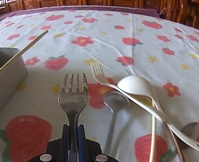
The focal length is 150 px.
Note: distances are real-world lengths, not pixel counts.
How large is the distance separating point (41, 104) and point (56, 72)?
8.0 centimetres

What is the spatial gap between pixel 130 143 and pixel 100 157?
0.335 ft

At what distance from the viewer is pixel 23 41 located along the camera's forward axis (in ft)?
1.262

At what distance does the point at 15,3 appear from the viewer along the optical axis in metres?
1.251

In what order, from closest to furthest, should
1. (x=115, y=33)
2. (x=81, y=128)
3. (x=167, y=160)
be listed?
(x=81, y=128), (x=167, y=160), (x=115, y=33)

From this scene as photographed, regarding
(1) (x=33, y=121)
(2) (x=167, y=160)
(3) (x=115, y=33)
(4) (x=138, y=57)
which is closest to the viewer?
(2) (x=167, y=160)

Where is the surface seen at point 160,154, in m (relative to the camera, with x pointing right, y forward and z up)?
(0.081, 0.153, -0.088)

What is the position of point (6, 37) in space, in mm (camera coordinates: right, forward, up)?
(-322, 423, 163)

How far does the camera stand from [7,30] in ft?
1.585

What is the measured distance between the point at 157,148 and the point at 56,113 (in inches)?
5.82

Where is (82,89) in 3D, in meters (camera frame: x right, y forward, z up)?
(-0.016, 0.136, -0.008)

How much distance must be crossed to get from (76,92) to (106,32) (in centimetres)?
30.9

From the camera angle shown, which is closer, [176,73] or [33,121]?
[33,121]

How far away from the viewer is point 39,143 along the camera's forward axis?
0.526 ft

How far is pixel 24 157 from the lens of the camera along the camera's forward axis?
14.3 centimetres

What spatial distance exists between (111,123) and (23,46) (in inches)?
12.71

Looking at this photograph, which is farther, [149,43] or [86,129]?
[149,43]

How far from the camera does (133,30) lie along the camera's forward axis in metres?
0.420

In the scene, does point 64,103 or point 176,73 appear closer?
point 64,103

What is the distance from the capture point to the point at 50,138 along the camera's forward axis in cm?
16.7

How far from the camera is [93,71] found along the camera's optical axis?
26.8cm

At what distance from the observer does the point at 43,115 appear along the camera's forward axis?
0.631 ft

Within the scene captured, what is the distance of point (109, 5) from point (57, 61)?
3.440 feet
